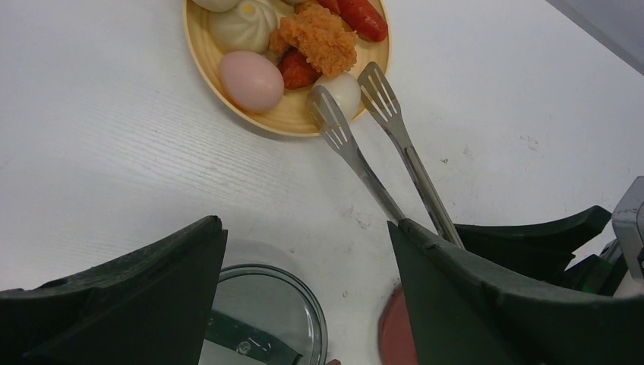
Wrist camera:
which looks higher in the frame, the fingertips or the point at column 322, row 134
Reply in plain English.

In the frame, the point at column 322, row 134 appears higher than the fingertips.

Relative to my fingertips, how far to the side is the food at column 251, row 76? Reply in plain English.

With respect to the gripper tips, the lateral displacement of the food at column 251, row 76 is 2 inches left.

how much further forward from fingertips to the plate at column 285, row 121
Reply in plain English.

The fingertips would come level with the plate at column 285, row 121 after a forward move of 7 inches.

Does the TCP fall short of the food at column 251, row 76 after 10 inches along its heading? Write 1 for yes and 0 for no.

0

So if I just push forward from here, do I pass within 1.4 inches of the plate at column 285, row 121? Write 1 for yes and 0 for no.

0

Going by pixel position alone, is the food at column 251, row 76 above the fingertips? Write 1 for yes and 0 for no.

1.

